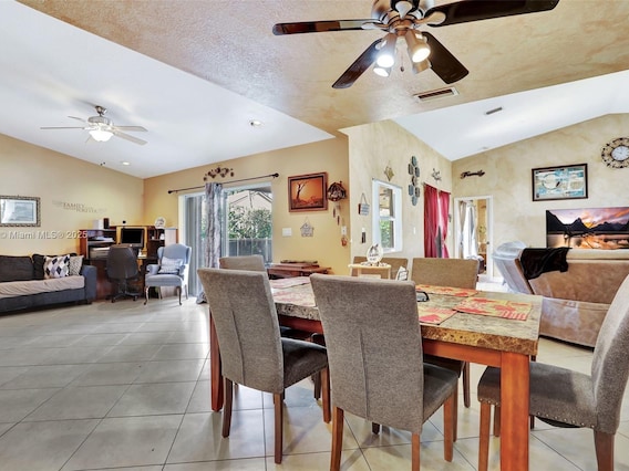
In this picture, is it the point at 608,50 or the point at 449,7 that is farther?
the point at 608,50

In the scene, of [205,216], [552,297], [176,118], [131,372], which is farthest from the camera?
[205,216]

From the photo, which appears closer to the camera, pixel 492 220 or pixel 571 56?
pixel 571 56

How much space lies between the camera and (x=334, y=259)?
13.6 feet

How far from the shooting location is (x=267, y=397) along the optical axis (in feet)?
7.71

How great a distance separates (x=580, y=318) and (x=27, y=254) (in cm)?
745

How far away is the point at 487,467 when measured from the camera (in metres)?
1.52

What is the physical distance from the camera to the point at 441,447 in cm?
179

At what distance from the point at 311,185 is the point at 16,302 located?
14.9 feet

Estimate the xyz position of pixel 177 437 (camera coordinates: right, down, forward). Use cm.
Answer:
(-77, 113, 185)

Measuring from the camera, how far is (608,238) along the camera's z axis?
675 centimetres

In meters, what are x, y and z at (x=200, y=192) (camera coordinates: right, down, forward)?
(-2.07, -0.77, 6.01)

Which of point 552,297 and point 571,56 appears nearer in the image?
point 571,56

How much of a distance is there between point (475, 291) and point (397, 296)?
117 cm

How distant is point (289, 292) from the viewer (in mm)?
2087

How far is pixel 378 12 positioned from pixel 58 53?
2.88 m

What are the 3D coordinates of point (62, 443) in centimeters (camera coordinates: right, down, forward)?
(-138, 114, 178)

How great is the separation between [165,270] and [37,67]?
3.45 m

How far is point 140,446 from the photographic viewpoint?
1.77m

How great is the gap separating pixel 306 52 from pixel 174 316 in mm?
3927

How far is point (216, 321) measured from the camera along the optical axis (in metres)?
1.79

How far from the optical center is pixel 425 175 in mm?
6348

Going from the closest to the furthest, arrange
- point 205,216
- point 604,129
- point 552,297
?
point 552,297
point 205,216
point 604,129
